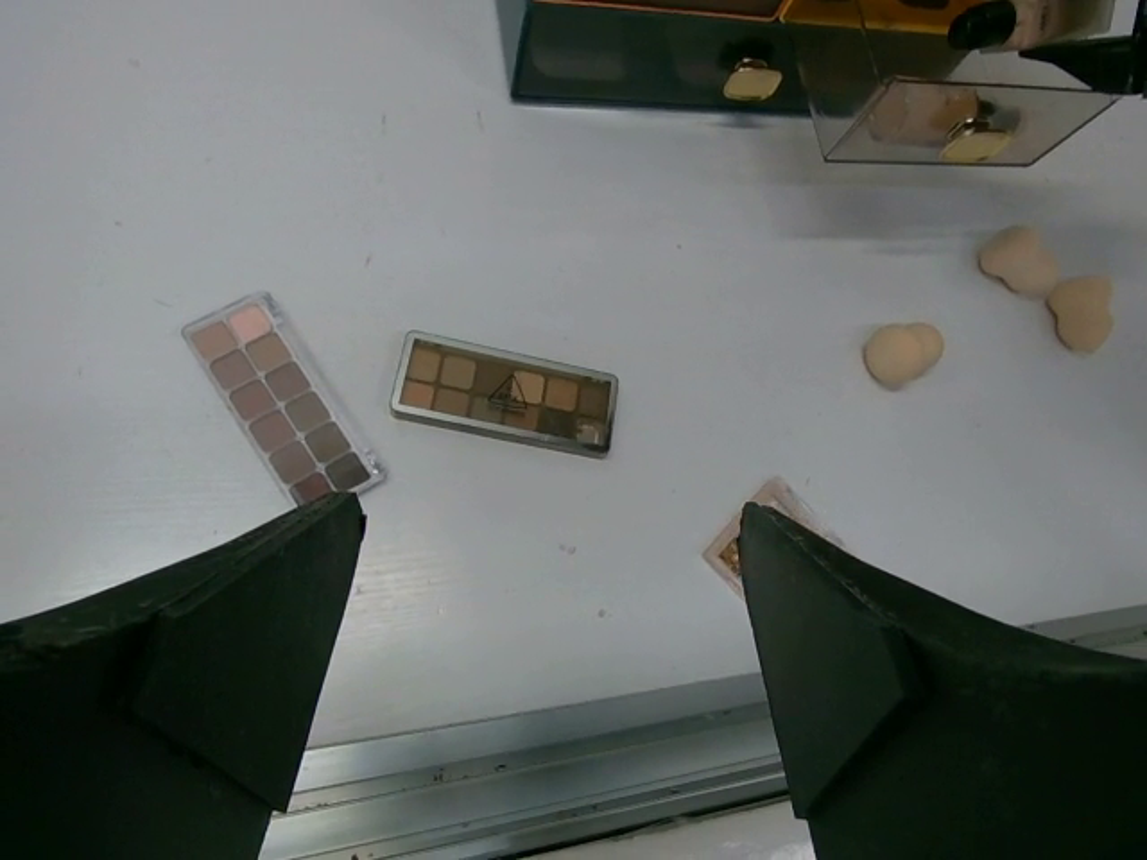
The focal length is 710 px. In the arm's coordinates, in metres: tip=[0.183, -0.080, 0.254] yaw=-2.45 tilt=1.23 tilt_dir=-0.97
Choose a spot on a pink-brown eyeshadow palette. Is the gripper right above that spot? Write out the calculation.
Pink-brown eyeshadow palette: at (260, 368)
Spot straight below the gripper: (453, 616)
Gap right in the picture: about -0.114 m
Gap up in the picture: about 0.130 m
Picture right, in the arm's axes = (cos(yaw), sin(yaw)) = (cos(-2.45), sin(-2.45)) = (-0.770, -0.638)
Picture up, in the arm's axes = (-sin(yaw), cos(yaw)) = (0.638, -0.770)
Move = gap right * picture right + gap up * picture up = -0.114 * (-0.770, -0.638) + 0.130 * (0.638, -0.770) = (0.171, -0.027) m
Target = tip + move = (0.183, -0.080) + (0.171, -0.027) = (0.354, -0.107) m
Distance to move = sqrt(0.171^2 + (-0.027)^2) = 0.173 m
Lined up (within 0.02 m)? 0.173 >= 0.02, so no
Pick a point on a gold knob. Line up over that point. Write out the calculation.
Gold knob: at (755, 81)
Spot straight below the gripper: (453, 616)
Gap right in the picture: about 0.179 m
Gap up in the picture: about 0.359 m
Picture right, in the arm's axes = (cos(yaw), sin(yaw)) = (cos(-2.45), sin(-2.45)) = (-0.770, -0.638)
Picture up, in the arm's axes = (-sin(yaw), cos(yaw)) = (0.638, -0.770)
Move = gap right * picture right + gap up * picture up = 0.179 * (-0.770, -0.638) + 0.359 * (0.638, -0.770) = (0.091, -0.391) m
Target = tip + move = (0.183, -0.080) + (0.091, -0.391) = (0.274, -0.471) m
Distance to move = sqrt(0.091^2 + (-0.391)^2) = 0.401 m
Lined up already (within 0.02 m)? 0.401 >= 0.02, so no
